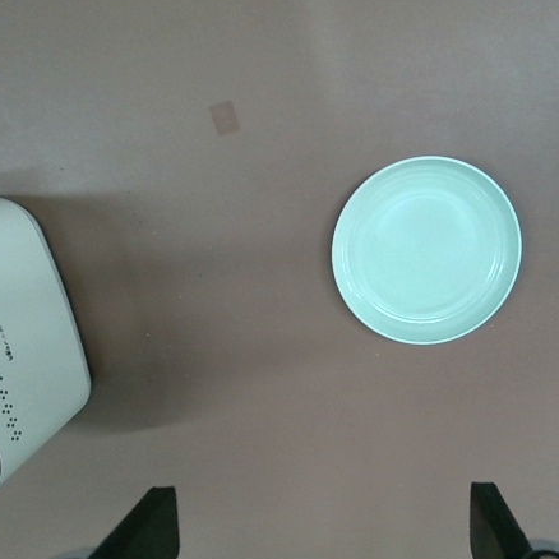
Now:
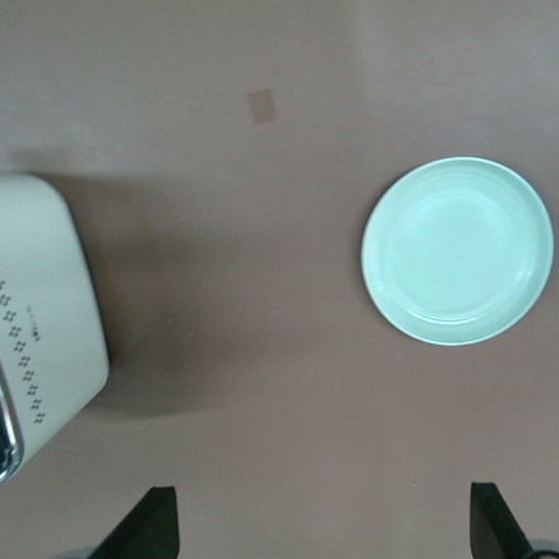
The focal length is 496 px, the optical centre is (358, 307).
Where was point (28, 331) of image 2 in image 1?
[0, 350]
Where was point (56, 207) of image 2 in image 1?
[28, 228]
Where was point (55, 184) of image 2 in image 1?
[26, 206]
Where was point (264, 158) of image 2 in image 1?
[230, 169]
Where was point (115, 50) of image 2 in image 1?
[77, 71]
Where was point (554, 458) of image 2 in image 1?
[541, 452]
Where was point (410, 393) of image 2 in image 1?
[391, 394]
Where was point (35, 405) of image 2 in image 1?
[10, 423]
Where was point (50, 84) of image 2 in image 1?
[16, 108]
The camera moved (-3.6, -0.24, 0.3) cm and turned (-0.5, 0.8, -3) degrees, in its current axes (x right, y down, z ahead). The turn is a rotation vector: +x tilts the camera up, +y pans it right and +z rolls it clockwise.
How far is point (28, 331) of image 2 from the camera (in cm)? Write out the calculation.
Match in image 1: (0, 350)
Lens distortion: small
Corrected for the turn = (0, 350) rotated by (0.5, -0.8, 3) degrees = (-12, 327)
Shift in x = -12 − 28 = -40 px
Pixels from centre = -12 − 358 = -370 px
Depth = (focal length × move right − pixels from centre × move ahead) ÷ shift = (496 × (-3.6) − (-370) × 0.3) ÷ (-40) = (-1785.6 − (-111)) ÷ (-40) = -1674.6 ÷ (-40) = 41.9 cm
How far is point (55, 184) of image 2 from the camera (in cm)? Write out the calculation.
Match in image 1: (26, 206)
Lens distortion: small
Corrected for the turn = (26, 206) rotated by (0.5, -0.8, 3) degrees = (21, 183)
Shift in x = 21 − 55 = -34 px
Pixels from centre = 21 − 358 = -337 px
Depth = (focal length × move right − pixels from centre × move ahead) ÷ shift = (496 × (-3.6) − (-337) × 0.3) ÷ (-34) = (-1785.6 − (-101.1)) ÷ (-34) = -1684.5 ÷ (-34) = 49.5 cm
